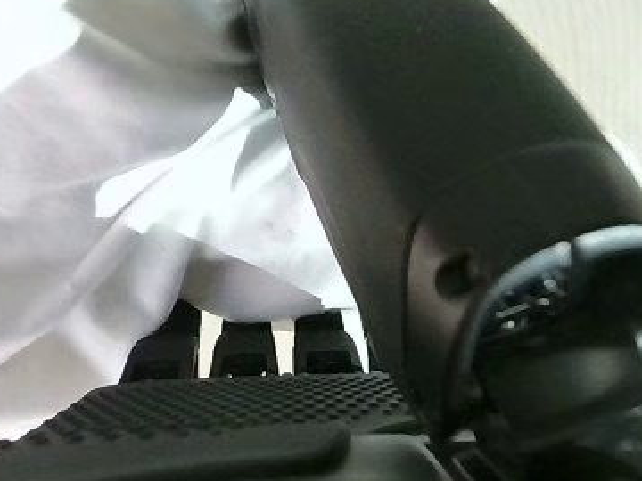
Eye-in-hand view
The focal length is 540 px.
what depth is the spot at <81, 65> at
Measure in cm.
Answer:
11.8 cm
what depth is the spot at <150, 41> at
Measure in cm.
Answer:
11.8 cm
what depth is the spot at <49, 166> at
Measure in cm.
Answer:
12.8 cm
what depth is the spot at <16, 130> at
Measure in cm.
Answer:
12.4 cm
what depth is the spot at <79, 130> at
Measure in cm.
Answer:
12.4 cm
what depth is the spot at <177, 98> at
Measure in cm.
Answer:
12.4 cm
